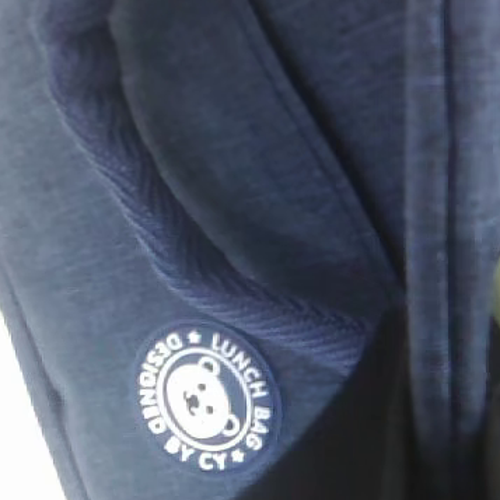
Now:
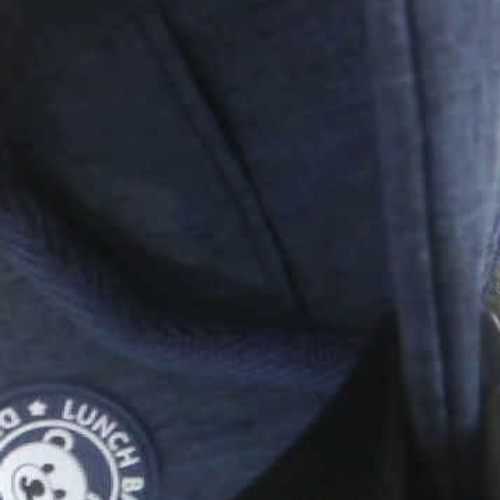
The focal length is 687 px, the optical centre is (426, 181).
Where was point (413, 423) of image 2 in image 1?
on the gripper
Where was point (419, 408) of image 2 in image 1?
on the gripper
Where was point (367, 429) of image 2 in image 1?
on the gripper
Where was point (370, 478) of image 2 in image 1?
on the gripper
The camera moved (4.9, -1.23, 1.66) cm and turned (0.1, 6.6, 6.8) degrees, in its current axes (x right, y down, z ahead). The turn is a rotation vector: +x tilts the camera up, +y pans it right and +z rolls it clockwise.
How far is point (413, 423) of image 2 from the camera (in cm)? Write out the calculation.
In image 1: it moves with the camera, so can't triangulate
Depth ≈ 8.4 cm
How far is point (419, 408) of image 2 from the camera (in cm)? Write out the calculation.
In image 1: it moves with the camera, so can't triangulate
Depth ≈ 8.7 cm
